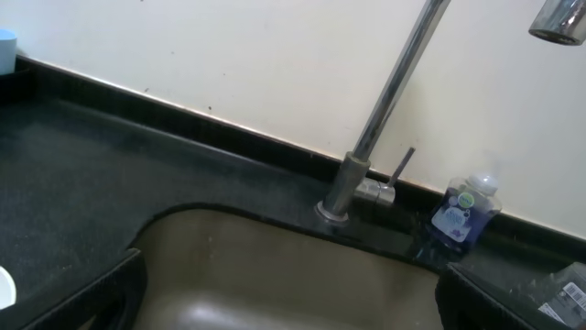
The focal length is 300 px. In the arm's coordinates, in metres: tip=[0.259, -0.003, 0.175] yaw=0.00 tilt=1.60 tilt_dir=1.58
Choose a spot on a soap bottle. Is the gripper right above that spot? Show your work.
Soap bottle: pixel (466, 210)
Going straight down, the gripper lands: below the picture
Error right in the picture ≈ 0.293 m
Error up in the picture ≈ 0.297 m
Picture right, in the arm's axes = (cos(yaw), sin(yaw)) = (cos(0.00), sin(0.00)) = (1.000, 0.000)
Picture up, in the arm's axes = (-sin(yaw), cos(yaw)) = (0.000, 1.000)
Move = error right * picture right + error up * picture up = 0.293 * (1.000, 0.000) + 0.297 * (0.000, 1.000) = (0.293, 0.297) m
New position = tip + move = (0.259, -0.003) + (0.293, 0.297) = (0.552, 0.294) m
Length of the move = sqrt(0.293^2 + 0.297^2) = 0.417 m
Lined up (within 0.02 m)? 0.417 >= 0.02, so no
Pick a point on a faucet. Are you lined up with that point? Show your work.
Faucet: pixel (385, 110)
Going straight down, the gripper lands: below the picture
Error right in the picture ≈ 0.112 m
Error up in the picture ≈ 0.289 m
Picture right, in the arm's axes = (cos(yaw), sin(yaw)) = (cos(0.00), sin(0.00)) = (1.000, 0.000)
Picture up, in the arm's axes = (-sin(yaw), cos(yaw)) = (0.000, 1.000)
Move = error right * picture right + error up * picture up = 0.112 * (1.000, 0.000) + 0.289 * (0.000, 1.000) = (0.112, 0.289) m
New position = tip + move = (0.259, -0.003) + (0.112, 0.289) = (0.371, 0.286) m
Length of the move = sqrt(0.112^2 + 0.289^2) = 0.310 m
Lined up (within 0.02 m)? 0.310 >= 0.02, so no
